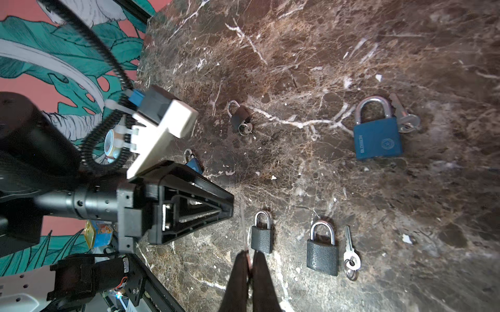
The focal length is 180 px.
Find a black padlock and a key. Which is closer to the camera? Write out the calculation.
Black padlock: pixel (322, 252), depth ≈ 19.0 cm
Key: pixel (408, 120), depth ≈ 17.0 cm
Compare the depths: 17.0 < 19.0
Closer: key
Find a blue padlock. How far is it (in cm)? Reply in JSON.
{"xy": [377, 141], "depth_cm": 17.3}
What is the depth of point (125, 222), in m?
0.15
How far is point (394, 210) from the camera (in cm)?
16.9
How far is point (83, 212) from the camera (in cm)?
17.5
